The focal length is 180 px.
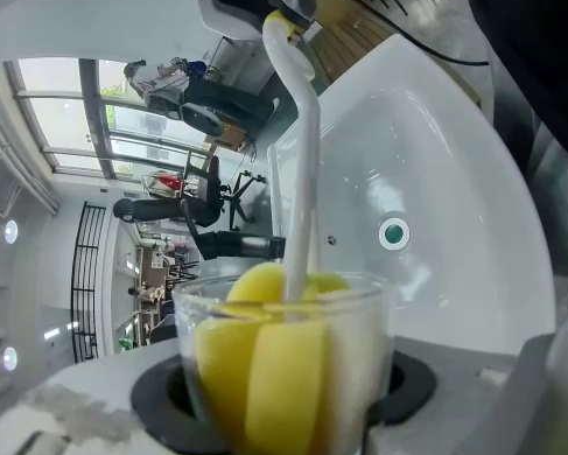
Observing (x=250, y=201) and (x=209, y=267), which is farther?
(x=209, y=267)

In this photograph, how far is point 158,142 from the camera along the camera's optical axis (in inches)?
118.66

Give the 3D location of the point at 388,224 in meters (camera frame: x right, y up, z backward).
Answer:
(0.198, 0.008, -0.305)

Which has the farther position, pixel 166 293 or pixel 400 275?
pixel 166 293

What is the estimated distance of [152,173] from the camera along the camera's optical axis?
3.573 meters

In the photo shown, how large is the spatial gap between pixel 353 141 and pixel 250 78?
8.042 ft

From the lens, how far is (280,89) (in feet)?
5.528

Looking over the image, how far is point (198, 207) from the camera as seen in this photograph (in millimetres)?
1319

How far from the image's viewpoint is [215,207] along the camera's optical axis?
1423 mm

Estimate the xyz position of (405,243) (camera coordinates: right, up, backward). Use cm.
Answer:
(21.6, -2.5, -27.8)

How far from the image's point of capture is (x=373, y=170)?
316mm

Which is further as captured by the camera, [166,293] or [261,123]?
[166,293]

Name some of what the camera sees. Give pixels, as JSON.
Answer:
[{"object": "clear cup", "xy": [369, 340]}, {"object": "brush", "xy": [301, 180]}]

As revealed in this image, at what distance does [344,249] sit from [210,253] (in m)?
0.229

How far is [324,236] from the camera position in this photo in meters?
0.318

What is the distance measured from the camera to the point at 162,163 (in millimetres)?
3601

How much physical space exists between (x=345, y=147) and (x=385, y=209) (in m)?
0.145

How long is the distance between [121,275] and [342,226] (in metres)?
6.785
